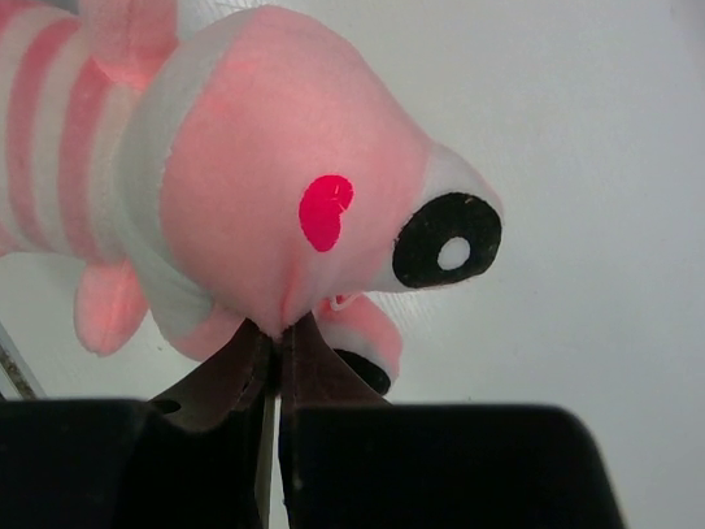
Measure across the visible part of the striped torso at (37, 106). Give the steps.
Real size ≈ 7.7 cm
Edge pixels: (23, 249), (47, 6)
Apparent size = √((47 − 23)² + (249 − 6)²) = 244 px
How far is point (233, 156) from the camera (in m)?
0.114
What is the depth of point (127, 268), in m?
0.169
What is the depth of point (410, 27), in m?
0.298
